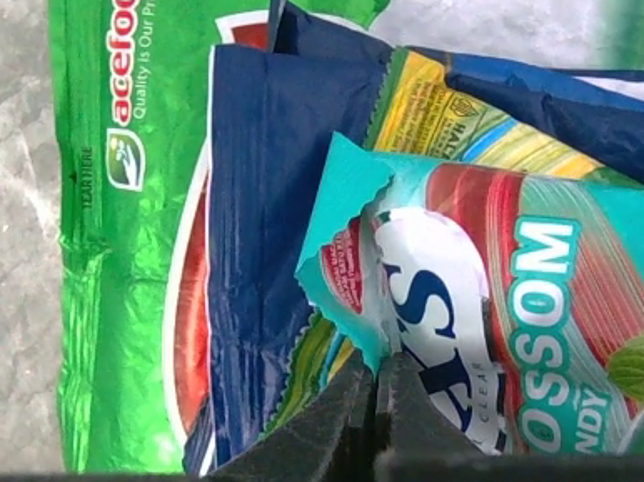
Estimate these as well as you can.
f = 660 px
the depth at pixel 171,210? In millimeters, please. 181
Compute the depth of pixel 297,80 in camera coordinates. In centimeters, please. 14.6
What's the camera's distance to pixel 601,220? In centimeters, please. 11.4
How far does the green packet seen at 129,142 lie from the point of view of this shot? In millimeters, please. 184
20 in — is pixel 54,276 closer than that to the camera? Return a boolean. true
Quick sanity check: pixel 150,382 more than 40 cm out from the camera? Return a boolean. false
